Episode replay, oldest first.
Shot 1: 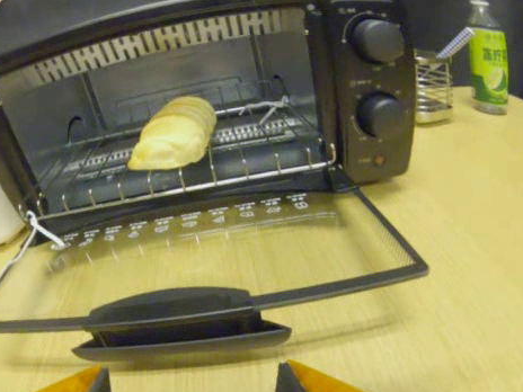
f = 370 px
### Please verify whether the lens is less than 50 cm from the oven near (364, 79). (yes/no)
Yes.

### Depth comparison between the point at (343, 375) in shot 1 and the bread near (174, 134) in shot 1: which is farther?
The bread near (174, 134) in shot 1.

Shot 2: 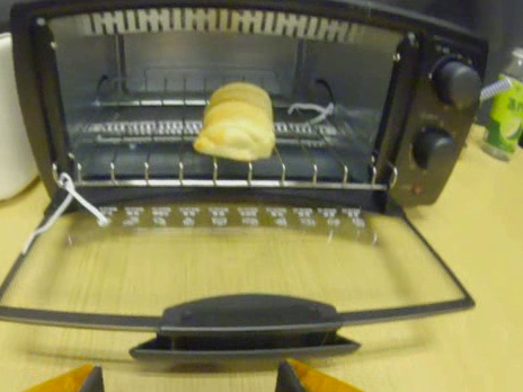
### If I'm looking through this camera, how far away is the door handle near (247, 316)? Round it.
15 cm.

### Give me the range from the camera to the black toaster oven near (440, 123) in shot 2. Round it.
25 cm.

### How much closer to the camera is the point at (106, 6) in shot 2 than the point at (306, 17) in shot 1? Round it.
4 cm.

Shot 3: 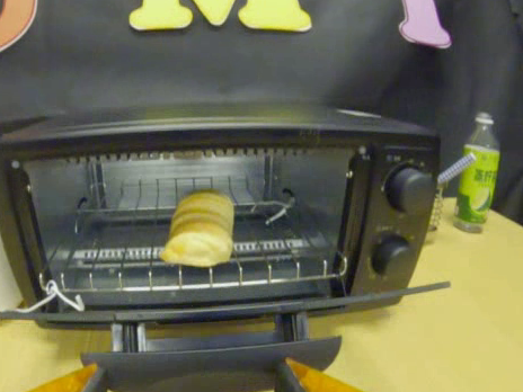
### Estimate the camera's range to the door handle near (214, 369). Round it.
14 cm.

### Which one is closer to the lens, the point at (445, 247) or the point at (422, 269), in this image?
The point at (422, 269).

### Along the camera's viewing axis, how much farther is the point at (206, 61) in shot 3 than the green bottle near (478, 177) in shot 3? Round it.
11 cm.

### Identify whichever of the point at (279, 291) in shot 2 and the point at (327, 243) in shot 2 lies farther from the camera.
The point at (327, 243) in shot 2.

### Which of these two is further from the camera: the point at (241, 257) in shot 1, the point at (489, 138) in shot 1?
The point at (489, 138) in shot 1.

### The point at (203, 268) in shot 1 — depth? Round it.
24 cm.

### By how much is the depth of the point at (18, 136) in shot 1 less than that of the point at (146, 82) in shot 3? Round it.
35 cm.

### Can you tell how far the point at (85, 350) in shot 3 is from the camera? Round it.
24 cm.

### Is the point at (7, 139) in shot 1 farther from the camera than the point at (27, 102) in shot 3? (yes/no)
No.

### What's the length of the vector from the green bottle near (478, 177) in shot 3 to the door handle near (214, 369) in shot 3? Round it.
52 cm.

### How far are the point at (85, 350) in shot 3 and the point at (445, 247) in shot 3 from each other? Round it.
47 cm.

